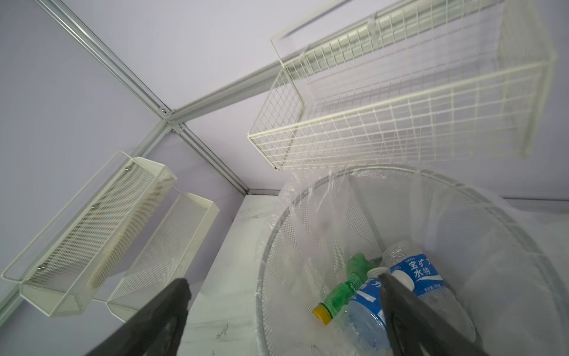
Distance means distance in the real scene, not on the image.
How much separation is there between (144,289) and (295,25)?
0.73 meters

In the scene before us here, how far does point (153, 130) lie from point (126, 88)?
0.13m

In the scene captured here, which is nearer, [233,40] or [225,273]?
[233,40]

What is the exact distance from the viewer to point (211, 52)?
0.41 meters

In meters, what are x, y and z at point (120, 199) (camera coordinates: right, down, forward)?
(-0.438, 0.070, 0.543)

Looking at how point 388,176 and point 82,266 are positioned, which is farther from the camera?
point 82,266

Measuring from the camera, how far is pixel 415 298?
0.07 m

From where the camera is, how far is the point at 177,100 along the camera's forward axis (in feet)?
1.94

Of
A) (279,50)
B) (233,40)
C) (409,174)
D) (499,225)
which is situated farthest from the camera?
(233,40)

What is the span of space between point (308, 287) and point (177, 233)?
503mm

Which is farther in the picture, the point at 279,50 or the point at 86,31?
the point at 86,31

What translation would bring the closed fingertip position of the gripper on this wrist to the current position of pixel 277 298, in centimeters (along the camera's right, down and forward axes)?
(-0.3, 10.4, 16.7)

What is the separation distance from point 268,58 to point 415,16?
0.23 m

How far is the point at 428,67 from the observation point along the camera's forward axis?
282mm

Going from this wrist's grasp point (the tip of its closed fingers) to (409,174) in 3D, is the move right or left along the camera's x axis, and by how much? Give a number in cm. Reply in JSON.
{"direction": "right", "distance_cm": 15.4}

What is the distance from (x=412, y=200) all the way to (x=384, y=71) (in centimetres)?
18.6

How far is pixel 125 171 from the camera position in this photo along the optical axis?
21.91 inches

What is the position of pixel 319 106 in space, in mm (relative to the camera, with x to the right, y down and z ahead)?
(74, -120, 392)

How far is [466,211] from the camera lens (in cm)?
20.3

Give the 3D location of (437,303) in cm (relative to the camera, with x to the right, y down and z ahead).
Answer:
(22.5, 17.6, 28.6)

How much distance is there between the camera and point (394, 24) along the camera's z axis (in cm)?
24.8

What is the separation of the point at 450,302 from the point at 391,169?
21.2cm

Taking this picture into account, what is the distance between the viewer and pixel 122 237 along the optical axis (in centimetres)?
44.7

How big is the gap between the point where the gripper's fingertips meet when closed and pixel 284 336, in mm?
188

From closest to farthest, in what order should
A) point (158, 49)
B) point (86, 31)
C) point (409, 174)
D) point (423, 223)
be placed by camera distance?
point (409, 174)
point (423, 223)
point (158, 49)
point (86, 31)

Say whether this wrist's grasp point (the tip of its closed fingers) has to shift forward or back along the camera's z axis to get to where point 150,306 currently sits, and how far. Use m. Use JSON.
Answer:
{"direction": "back", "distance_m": 0.020}

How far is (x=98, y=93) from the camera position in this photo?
0.53 meters
